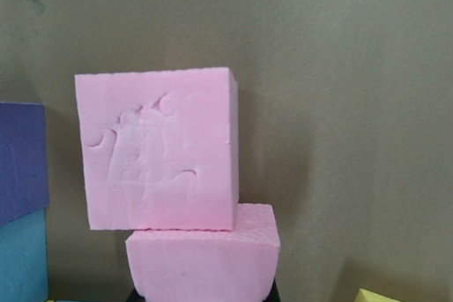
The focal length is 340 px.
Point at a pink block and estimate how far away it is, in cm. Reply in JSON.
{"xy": [159, 130], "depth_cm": 12.7}
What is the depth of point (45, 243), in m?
0.207
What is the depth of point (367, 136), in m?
0.183
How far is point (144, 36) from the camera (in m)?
0.183
